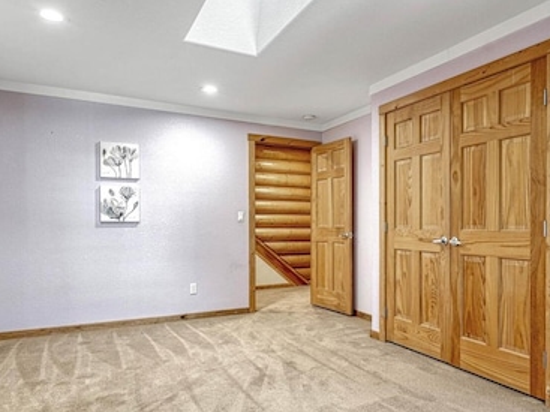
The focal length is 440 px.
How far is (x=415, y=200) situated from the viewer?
3438 mm

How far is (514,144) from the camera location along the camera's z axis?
2581mm

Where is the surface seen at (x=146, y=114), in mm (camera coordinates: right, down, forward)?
(-1328, -956, 4941)

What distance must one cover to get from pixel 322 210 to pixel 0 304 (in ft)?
11.2

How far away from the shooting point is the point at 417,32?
9.48ft

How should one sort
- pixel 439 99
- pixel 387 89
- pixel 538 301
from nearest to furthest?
pixel 538 301, pixel 439 99, pixel 387 89

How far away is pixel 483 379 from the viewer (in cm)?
272

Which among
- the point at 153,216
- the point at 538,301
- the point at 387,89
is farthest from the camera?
the point at 153,216

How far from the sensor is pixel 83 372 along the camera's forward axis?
10.8 ft

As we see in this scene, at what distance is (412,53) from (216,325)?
3.21 metres

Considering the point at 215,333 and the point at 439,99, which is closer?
the point at 439,99

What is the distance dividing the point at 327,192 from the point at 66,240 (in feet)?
9.33

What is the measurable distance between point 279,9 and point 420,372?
2.66m

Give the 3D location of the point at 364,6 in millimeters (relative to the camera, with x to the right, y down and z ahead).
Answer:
(534, -1157, 2574)

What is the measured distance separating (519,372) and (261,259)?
5.27 meters

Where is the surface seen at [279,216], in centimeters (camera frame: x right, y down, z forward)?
(11, 19, 754)

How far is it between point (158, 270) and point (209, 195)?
0.99 m

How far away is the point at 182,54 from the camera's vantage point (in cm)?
357

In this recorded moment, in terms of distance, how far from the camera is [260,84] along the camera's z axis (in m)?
4.17

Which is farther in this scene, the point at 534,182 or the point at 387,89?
the point at 387,89

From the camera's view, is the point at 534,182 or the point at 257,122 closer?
the point at 534,182

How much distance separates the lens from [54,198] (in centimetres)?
458

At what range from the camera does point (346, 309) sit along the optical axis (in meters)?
4.95
